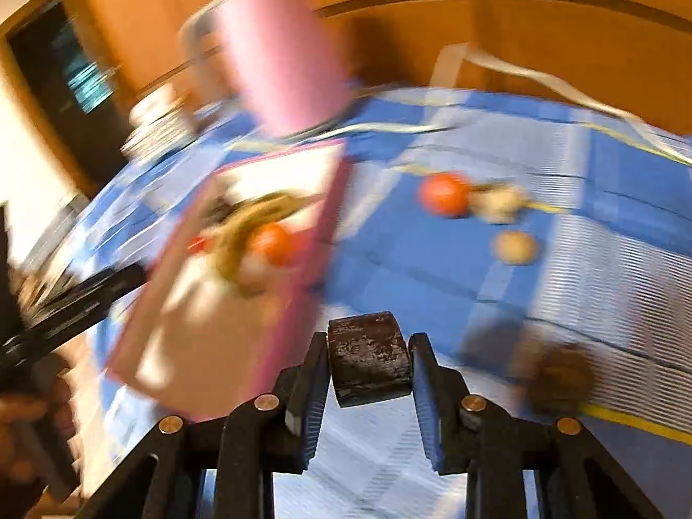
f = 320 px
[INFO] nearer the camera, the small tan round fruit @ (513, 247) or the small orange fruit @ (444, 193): the small tan round fruit
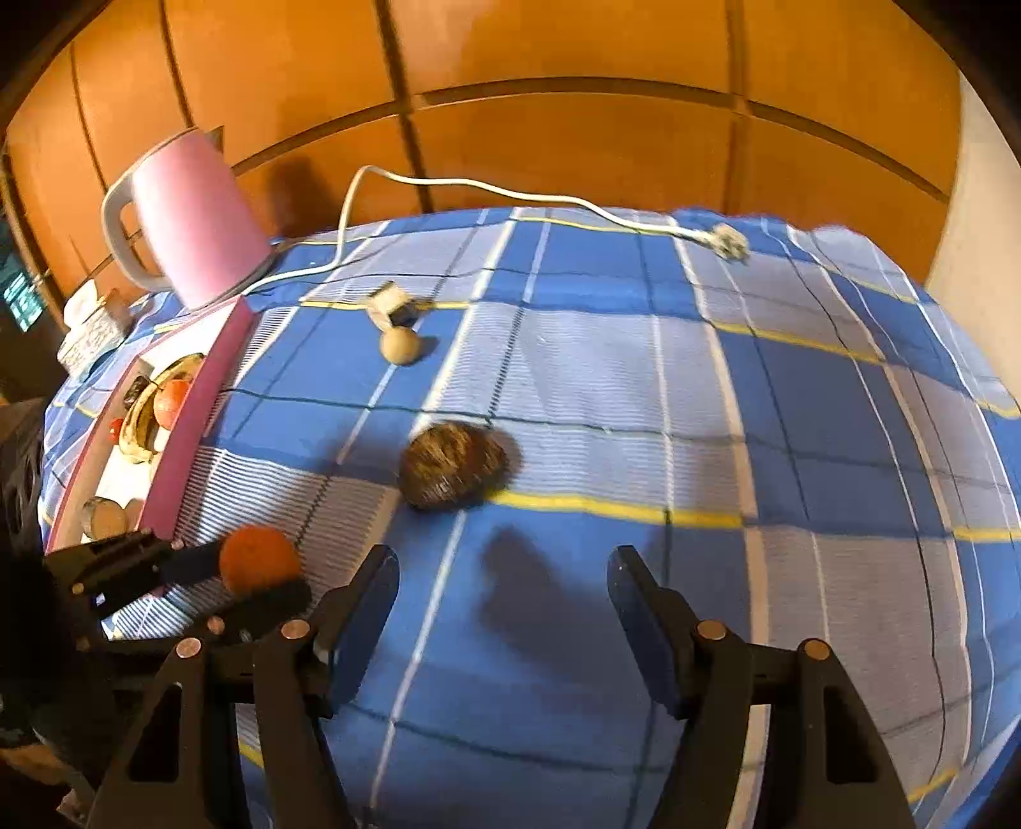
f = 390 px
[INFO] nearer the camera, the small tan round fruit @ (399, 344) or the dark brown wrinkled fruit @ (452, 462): the dark brown wrinkled fruit
